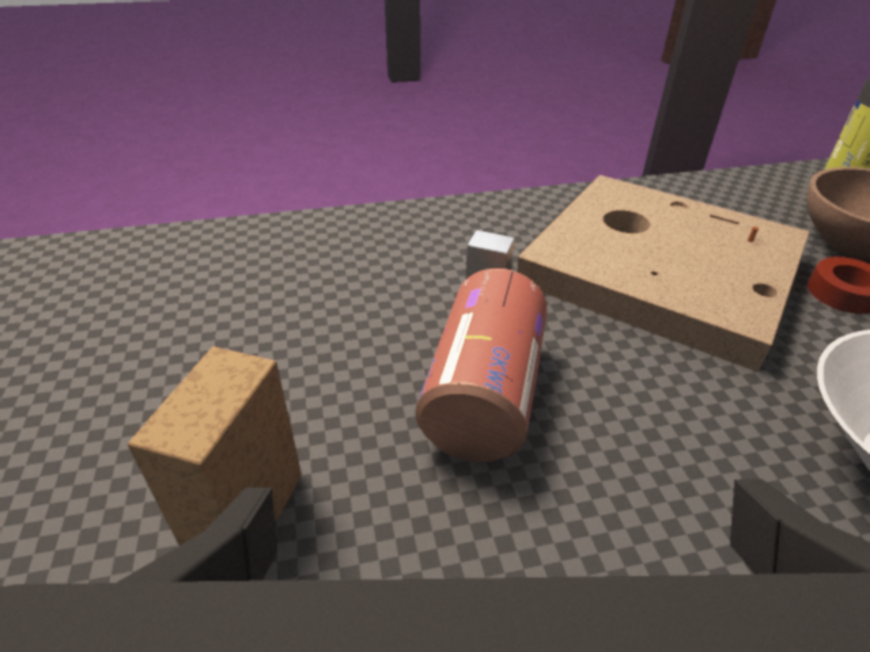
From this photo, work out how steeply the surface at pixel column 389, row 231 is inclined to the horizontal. 0°.
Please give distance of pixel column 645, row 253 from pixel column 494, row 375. 0.236 meters.
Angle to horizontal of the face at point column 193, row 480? 90°.
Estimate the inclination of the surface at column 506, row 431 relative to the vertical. 0°.
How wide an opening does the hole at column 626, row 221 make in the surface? 0.042 meters.
